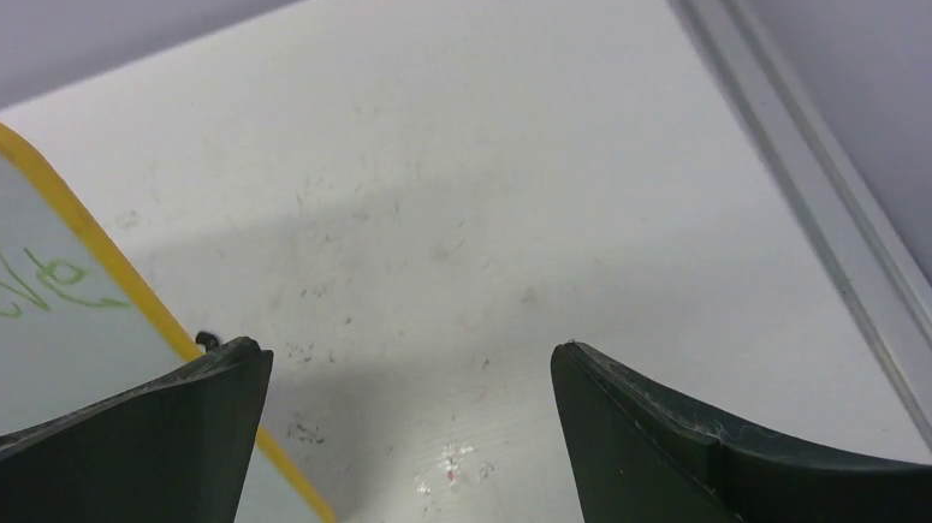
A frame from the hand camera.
Input: Along the gripper's pointing direction, would the whiteboard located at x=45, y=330 lie beyond a 3 in advance? Answer in JSON.
Output: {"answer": false}
Input: Relative to the gripper, how far over to the left or right is the whiteboard? Answer in inches. Answer in JSON. Count right as positive.
Output: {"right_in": -5.6}
